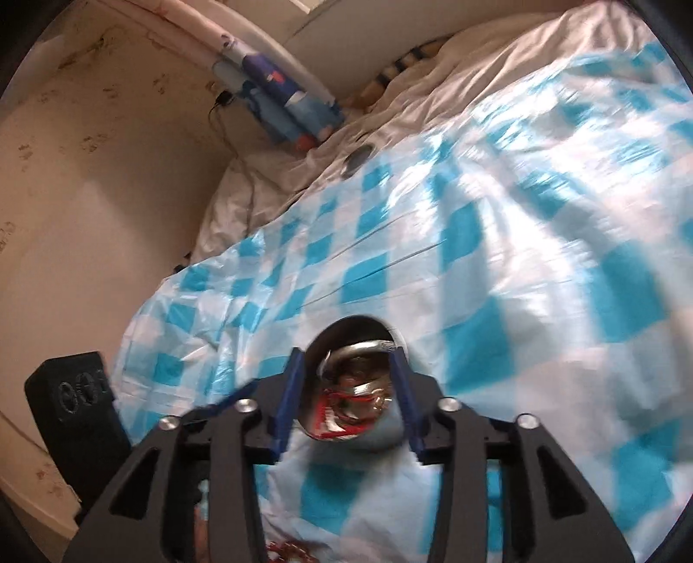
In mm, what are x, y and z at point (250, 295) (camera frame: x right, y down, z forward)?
(-176, 9, 457)

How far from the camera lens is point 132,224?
674 mm

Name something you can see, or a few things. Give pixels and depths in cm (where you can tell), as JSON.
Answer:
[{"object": "tin", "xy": [383, 438], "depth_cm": 15.4}, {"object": "brown bead bracelet", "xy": [285, 551]}, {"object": "bangle", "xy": [360, 347]}]

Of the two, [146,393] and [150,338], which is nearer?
[146,393]

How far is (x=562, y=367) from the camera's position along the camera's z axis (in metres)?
0.097

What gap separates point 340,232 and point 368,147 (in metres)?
0.273

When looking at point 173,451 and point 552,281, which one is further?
point 552,281

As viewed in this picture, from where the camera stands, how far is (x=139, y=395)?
31.3 cm

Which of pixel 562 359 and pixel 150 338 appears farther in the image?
pixel 150 338

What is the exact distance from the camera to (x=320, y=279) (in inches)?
13.58

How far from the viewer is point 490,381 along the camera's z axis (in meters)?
0.134

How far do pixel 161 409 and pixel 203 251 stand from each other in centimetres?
45.1

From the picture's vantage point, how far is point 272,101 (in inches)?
24.12

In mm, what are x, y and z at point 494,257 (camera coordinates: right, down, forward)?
(105, -23, 170)

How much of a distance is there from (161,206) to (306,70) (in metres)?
0.693

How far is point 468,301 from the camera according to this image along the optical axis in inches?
7.05

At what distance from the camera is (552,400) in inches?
3.64

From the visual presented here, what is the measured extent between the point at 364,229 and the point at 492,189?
183 millimetres
